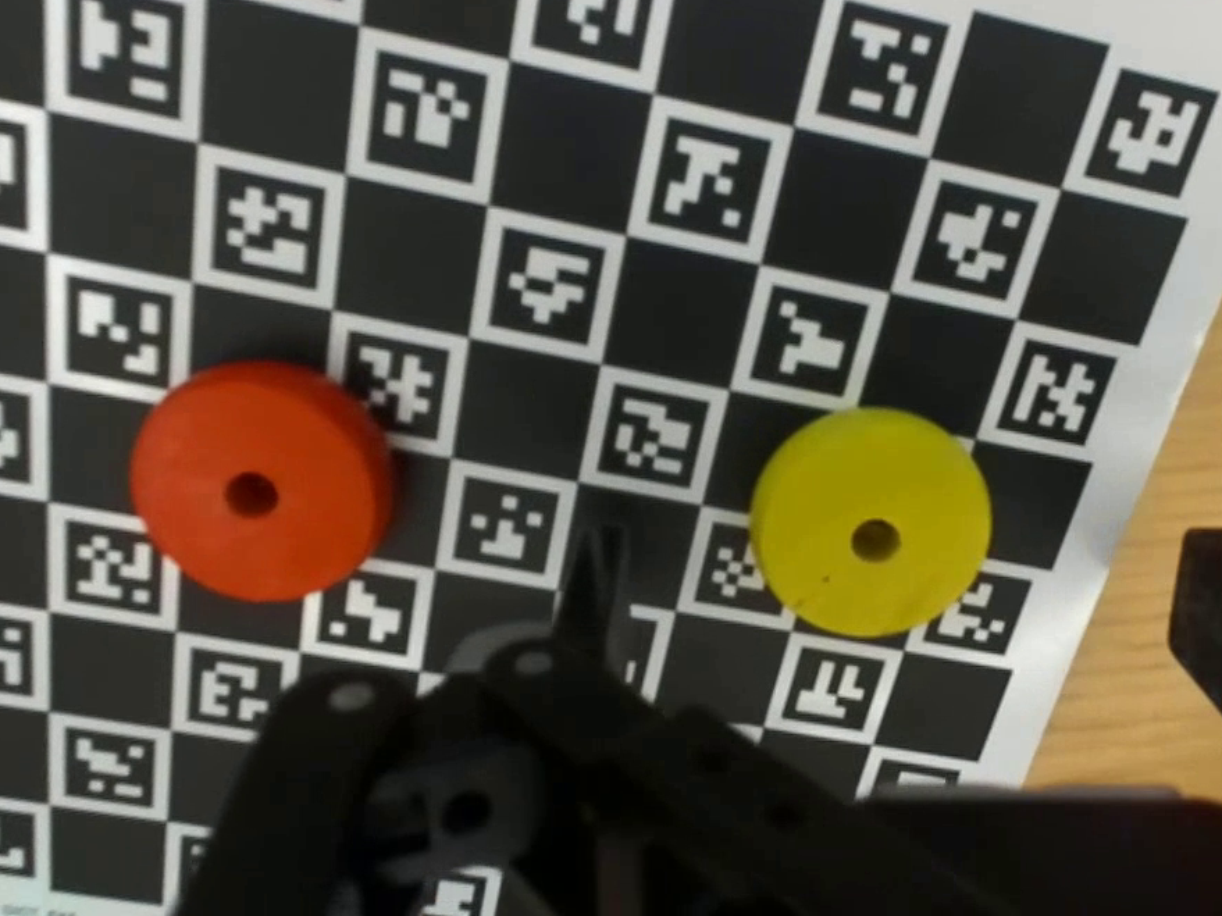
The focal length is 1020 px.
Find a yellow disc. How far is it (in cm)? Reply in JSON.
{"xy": [872, 510], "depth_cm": 15.4}
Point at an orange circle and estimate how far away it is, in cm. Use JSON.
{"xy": [260, 483], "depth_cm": 15.5}
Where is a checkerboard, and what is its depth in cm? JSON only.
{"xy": [656, 184], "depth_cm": 14.5}
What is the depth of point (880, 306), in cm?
15.2
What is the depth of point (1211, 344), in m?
0.175
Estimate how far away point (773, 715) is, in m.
0.179
